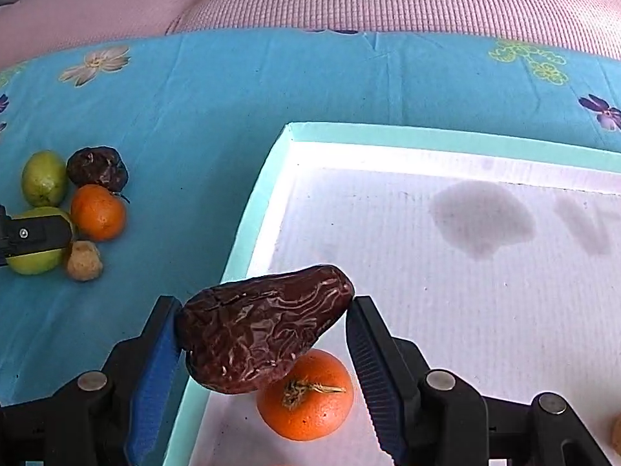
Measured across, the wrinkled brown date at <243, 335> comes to 3.0 centimeters.
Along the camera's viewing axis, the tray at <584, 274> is 15.1 centimeters out.
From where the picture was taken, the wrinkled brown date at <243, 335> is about 10.0 centimeters away.
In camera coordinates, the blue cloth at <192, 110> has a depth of 29.6 centimeters.
